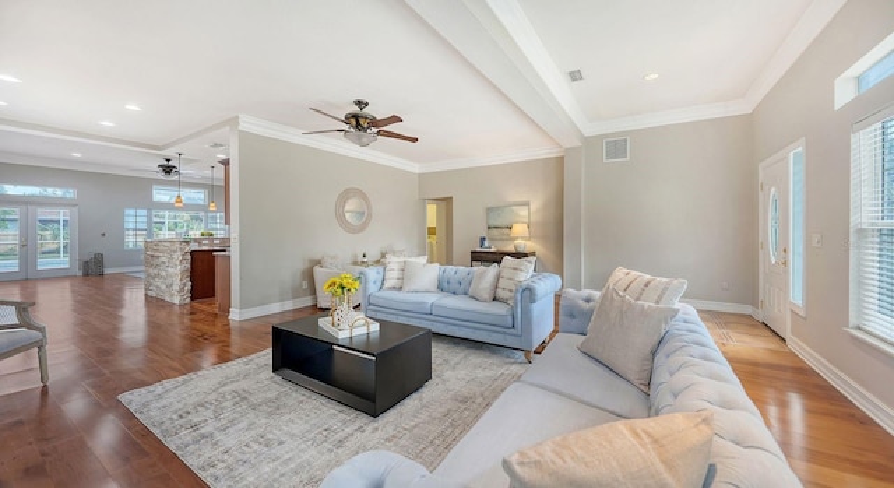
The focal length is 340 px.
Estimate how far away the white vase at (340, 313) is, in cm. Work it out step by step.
Edges: (344, 293), (343, 329)
Actual size ≈ 28.7 cm
Size in the image = √((344 − 343)² + (329 − 293)²) = 36 px
Depth = focal length × actual size ÷ size in the image = 340 × 28.7 ÷ 36 = 271.1 cm
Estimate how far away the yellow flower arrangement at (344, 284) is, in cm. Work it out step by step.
Edges: (322, 289), (360, 280)
Actual size ≈ 30.8 cm
Size in the image = √((360 − 322)² + (289 − 280)²) = 39 px
Depth = focal length × actual size ÷ size in the image = 340 × 30.8 ÷ 39 = 268.5 cm
